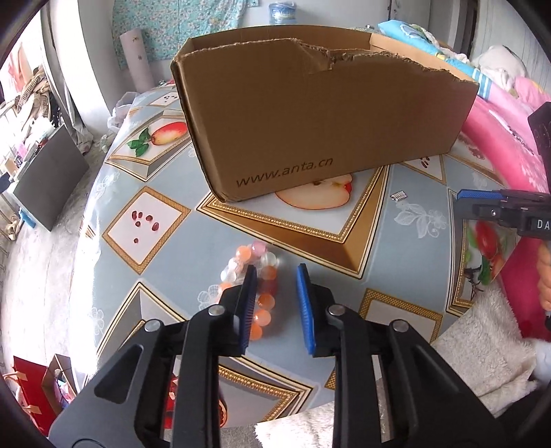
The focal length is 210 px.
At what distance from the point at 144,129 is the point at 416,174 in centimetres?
35.8

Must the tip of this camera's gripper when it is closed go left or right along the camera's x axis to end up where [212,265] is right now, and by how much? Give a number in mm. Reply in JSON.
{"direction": "left", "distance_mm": 44}

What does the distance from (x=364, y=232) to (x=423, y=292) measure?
0.214ft

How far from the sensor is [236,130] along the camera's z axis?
113 mm

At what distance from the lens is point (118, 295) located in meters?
0.12

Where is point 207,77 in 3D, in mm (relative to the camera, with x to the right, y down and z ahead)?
(-34, -68, 81)

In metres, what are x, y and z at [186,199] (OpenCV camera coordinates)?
(-0.078, -0.018, 0.170)

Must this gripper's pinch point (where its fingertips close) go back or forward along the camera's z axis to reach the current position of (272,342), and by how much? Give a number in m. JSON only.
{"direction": "back", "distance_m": 0.023}

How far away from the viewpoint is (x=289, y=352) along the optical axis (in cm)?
10.4

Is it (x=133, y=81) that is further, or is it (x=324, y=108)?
(x=133, y=81)

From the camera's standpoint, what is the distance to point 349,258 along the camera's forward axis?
13.7 cm

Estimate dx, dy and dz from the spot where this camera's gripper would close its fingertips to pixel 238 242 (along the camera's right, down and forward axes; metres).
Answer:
(-0.027, -0.019, 0.016)

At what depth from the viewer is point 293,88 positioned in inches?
3.92

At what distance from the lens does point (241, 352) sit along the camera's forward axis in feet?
0.22

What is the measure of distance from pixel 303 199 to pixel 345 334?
118mm

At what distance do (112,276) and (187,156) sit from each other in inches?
5.55

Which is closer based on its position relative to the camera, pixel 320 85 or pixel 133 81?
pixel 320 85

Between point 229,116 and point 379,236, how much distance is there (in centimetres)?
13.0

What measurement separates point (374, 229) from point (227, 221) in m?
0.11

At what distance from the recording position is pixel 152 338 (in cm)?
5.7

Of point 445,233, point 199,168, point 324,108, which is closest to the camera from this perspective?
point 324,108

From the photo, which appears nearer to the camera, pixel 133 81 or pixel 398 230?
pixel 398 230

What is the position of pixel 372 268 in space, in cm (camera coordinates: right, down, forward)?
(6.5, 3.3, 13.1)

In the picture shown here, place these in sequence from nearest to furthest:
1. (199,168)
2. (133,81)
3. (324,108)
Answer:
(324,108) < (199,168) < (133,81)

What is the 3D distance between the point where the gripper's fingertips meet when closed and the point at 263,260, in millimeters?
12

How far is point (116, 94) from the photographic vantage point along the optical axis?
1.12 m

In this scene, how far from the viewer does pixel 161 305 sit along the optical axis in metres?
0.12
